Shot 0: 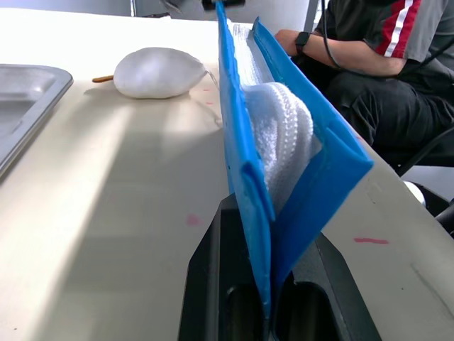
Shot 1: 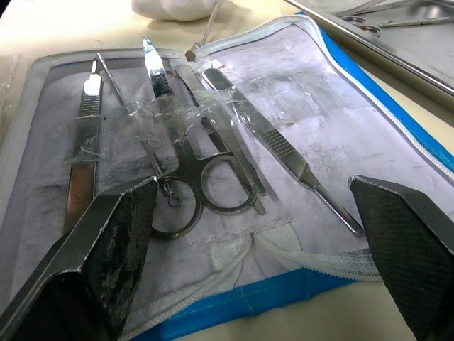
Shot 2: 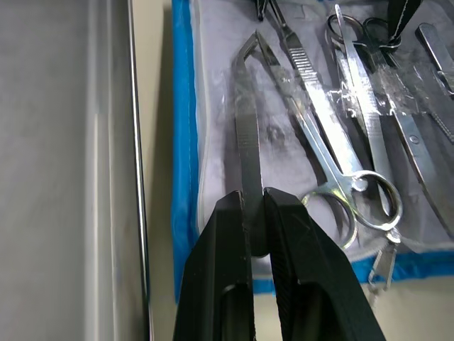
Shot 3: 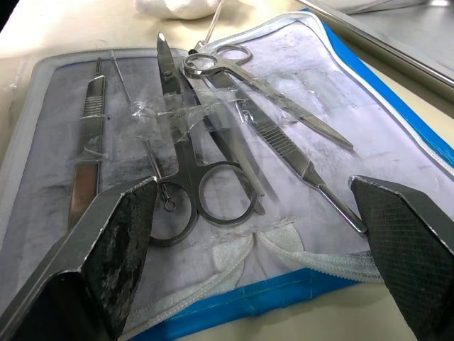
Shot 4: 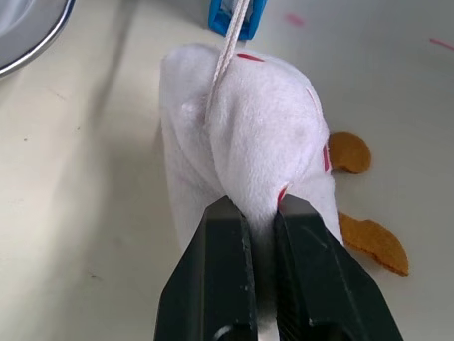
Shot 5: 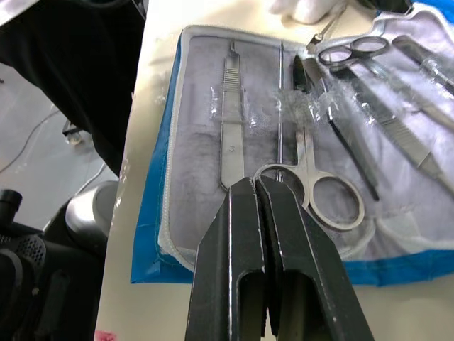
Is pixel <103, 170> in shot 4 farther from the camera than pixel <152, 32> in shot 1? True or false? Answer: false
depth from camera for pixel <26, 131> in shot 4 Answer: around 12.4 centimeters
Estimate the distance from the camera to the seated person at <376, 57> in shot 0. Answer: around 75.8 centimeters
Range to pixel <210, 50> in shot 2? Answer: around 15.7 centimeters
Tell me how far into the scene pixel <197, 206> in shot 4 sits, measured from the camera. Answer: around 9.9 centimeters
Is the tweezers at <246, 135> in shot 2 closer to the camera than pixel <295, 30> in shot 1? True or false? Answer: true
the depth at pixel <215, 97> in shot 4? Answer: around 9.1 centimeters
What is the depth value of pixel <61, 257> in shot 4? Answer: around 10.8 centimeters
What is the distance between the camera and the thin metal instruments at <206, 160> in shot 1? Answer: around 10.7 centimeters
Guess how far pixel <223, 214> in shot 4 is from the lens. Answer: around 7.9 centimeters
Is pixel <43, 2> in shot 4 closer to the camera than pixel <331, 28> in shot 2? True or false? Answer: true
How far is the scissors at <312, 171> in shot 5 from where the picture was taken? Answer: around 11.5 centimeters
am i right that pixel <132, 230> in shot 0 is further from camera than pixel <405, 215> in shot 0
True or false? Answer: false
